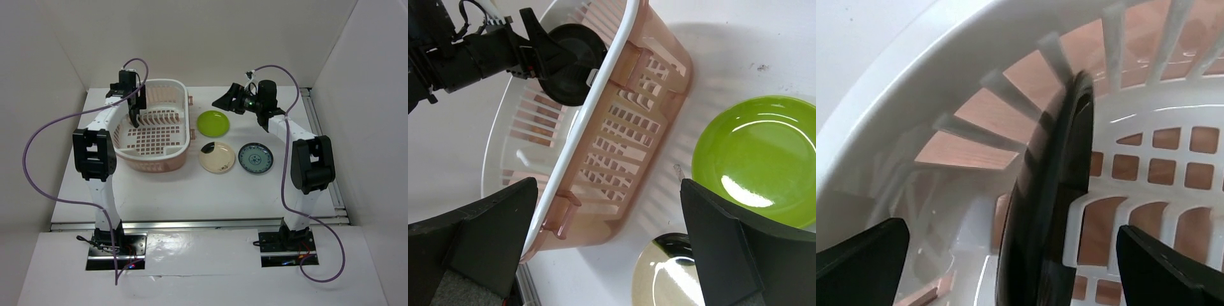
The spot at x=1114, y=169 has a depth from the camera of two hundred forty-three millimetres.
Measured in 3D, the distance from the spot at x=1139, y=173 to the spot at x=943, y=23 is one hundred seventy-three millimetres.
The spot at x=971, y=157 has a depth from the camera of one hundred seventy-four millimetres.
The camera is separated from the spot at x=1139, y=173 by two hundred forty millimetres.
